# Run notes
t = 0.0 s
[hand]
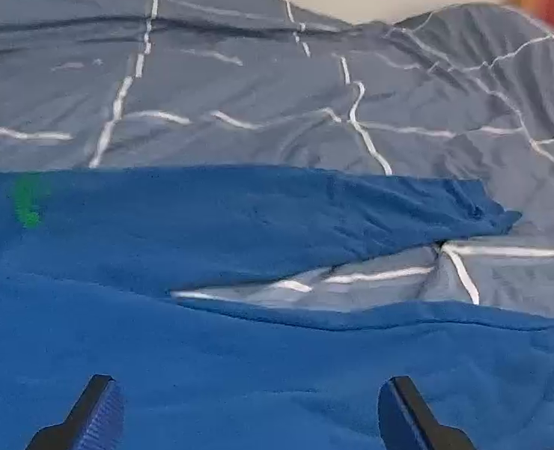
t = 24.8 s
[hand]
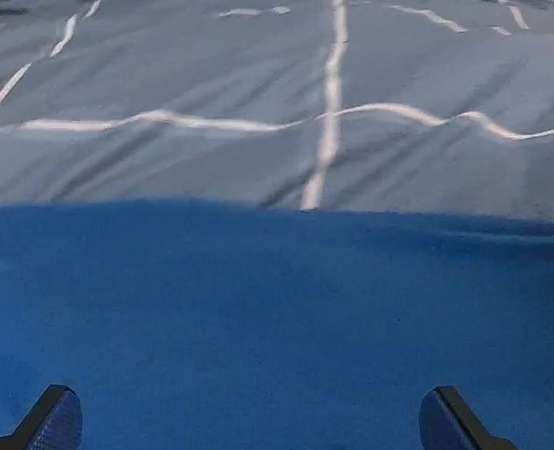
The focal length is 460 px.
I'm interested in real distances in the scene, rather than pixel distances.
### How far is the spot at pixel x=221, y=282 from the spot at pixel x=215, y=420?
0.077 meters.

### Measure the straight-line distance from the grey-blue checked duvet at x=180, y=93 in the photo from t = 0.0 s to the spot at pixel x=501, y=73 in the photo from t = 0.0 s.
0.707 meters.

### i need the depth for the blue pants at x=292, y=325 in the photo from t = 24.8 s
0.214 meters.

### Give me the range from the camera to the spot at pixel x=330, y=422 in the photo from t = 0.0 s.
0.219 meters.

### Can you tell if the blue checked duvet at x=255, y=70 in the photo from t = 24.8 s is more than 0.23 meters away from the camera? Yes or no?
Yes.

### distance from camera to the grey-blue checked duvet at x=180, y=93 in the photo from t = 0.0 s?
0.534 meters.

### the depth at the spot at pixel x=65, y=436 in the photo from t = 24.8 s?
0.095 meters.

